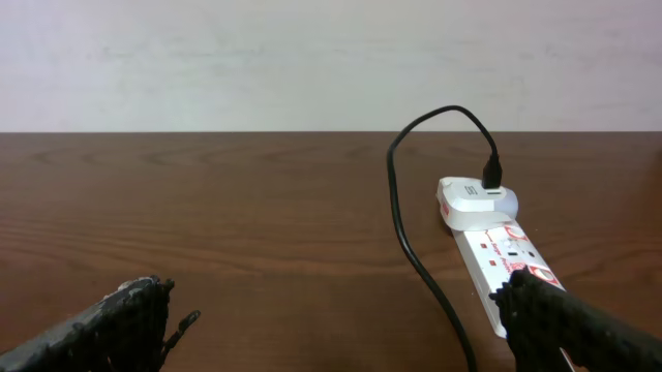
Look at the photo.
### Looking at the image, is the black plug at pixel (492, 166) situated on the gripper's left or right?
Right

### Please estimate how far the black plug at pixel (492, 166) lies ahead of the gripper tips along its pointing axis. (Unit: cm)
23.5 cm

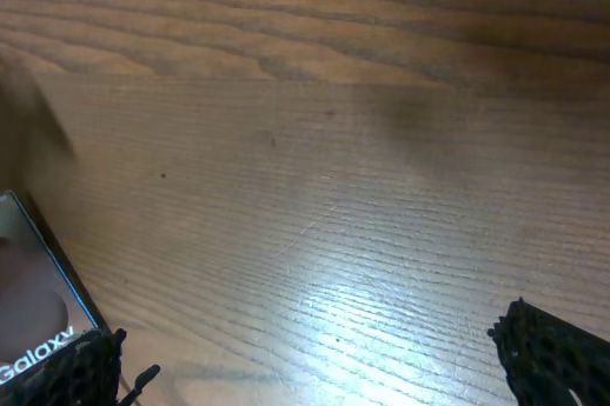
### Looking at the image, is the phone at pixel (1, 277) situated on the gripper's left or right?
Left

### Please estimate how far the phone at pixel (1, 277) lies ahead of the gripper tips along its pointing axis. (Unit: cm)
18.0 cm

